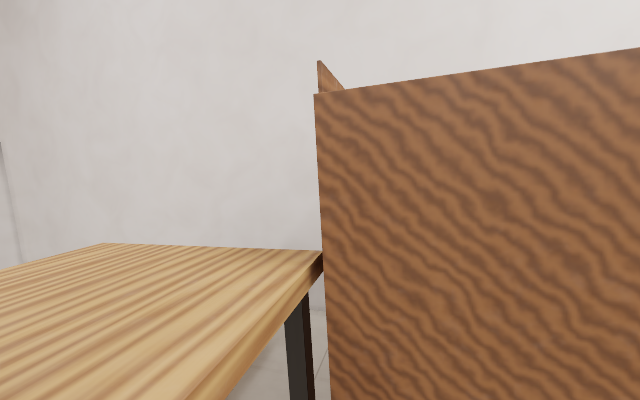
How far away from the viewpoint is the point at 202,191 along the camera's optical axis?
2.134 meters

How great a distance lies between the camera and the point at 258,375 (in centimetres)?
137.7

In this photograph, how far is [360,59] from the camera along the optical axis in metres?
1.668

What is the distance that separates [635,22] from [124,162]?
332.8 centimetres

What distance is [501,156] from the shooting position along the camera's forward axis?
1.480ft

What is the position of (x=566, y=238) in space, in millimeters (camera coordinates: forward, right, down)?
(439, 391, 61)

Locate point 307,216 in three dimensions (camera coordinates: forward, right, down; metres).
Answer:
(1.901, -0.086, 0.113)

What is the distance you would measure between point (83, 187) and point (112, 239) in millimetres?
549

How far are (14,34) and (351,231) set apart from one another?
150.48 inches

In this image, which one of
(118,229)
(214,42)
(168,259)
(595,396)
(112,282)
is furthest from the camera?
(118,229)

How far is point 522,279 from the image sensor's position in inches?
18.30

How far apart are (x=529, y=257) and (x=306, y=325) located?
0.481m

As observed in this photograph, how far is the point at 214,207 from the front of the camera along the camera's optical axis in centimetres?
212.0

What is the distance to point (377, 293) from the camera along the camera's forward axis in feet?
1.781

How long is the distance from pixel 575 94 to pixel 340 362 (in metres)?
0.630

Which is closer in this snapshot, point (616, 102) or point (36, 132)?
point (616, 102)

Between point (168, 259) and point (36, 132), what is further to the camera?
point (36, 132)

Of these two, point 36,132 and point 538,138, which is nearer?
point 538,138

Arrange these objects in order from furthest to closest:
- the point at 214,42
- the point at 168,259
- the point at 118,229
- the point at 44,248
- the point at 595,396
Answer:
the point at 44,248 → the point at 118,229 → the point at 214,42 → the point at 168,259 → the point at 595,396

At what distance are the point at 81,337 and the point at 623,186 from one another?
2.620ft

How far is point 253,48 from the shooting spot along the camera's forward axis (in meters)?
1.862

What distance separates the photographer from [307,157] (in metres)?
1.847

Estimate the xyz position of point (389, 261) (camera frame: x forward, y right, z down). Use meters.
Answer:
(0.528, 0.133, 0.117)
